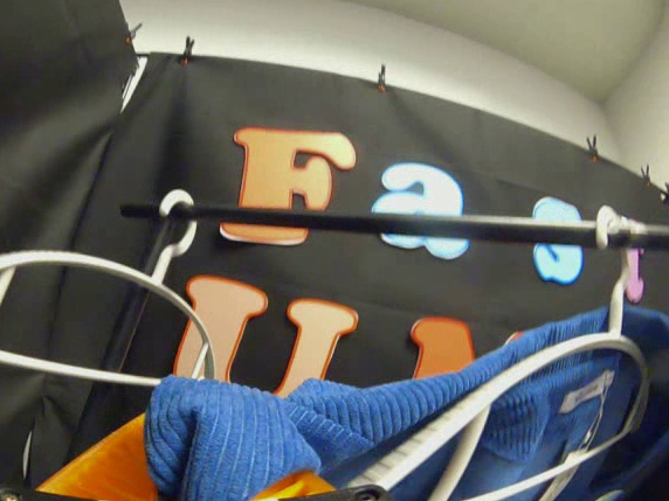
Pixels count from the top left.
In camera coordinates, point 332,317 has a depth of 677 mm.
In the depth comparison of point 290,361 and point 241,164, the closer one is point 290,361.
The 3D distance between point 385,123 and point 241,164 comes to 385 mm.
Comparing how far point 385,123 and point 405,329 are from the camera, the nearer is point 405,329.
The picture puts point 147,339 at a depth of 623 mm.
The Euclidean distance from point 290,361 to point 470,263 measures 439 mm.
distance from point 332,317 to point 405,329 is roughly 148 mm
